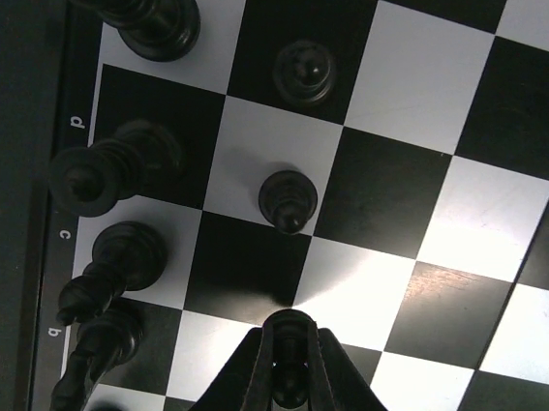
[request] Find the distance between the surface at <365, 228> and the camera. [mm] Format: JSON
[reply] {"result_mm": 107}
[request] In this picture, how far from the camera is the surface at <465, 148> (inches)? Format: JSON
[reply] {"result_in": 4.0}
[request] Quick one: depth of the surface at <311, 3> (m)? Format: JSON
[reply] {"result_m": 0.094}
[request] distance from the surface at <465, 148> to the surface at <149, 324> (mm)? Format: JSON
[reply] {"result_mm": 104}
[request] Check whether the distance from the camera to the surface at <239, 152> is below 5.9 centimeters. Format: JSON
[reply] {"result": false}
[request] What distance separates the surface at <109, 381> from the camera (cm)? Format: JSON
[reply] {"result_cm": 11.8}
